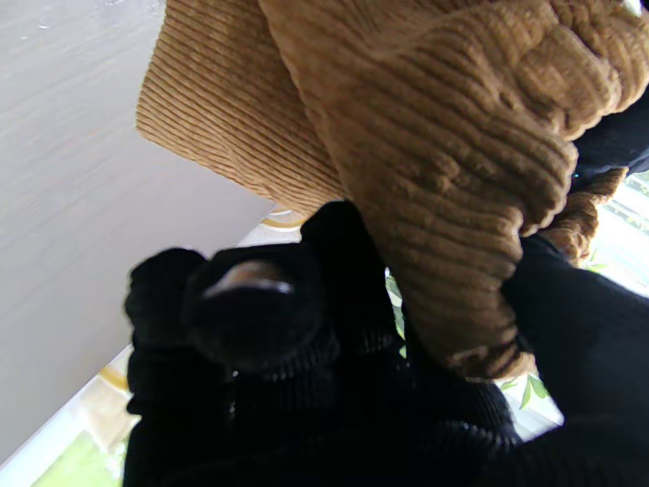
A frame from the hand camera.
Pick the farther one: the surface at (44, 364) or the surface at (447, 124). The surface at (44, 364)
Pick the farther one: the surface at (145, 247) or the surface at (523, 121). The surface at (145, 247)
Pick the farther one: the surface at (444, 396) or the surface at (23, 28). The surface at (23, 28)
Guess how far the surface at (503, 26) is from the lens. 8.0 centimeters
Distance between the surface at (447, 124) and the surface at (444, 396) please 6.5 centimeters
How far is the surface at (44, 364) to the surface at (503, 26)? 44.8 centimeters
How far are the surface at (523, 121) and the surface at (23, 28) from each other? 24.3 centimeters
